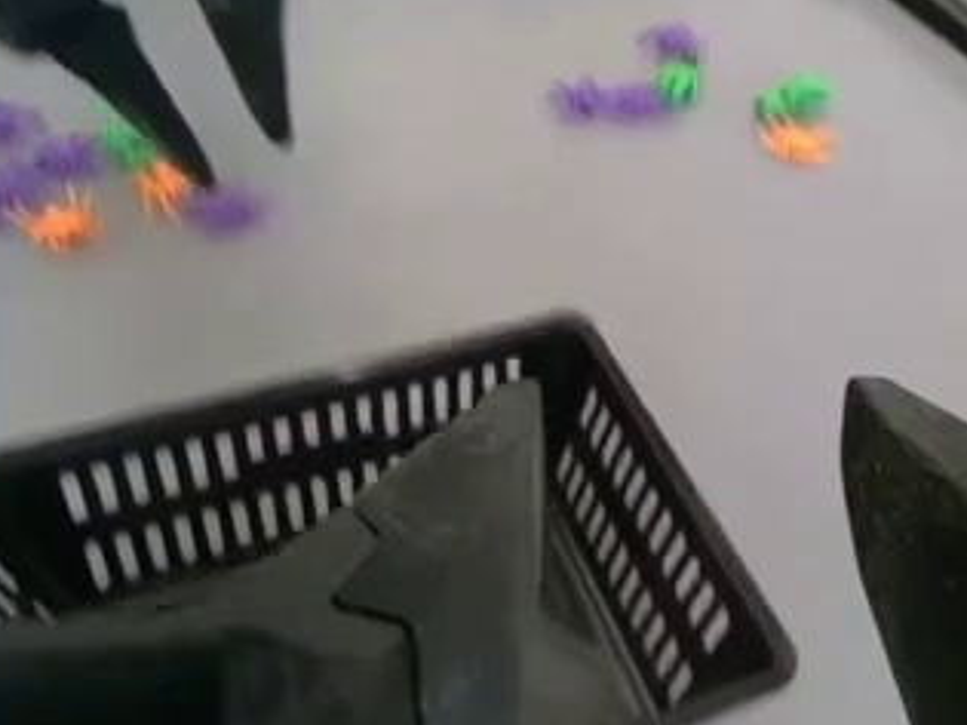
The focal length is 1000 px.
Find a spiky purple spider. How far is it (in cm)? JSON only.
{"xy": [219, 210], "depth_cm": 34.3}
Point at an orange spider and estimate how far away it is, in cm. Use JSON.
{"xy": [62, 225], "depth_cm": 32.7}
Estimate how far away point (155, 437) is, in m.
0.213
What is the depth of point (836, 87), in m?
0.444
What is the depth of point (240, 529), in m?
0.239
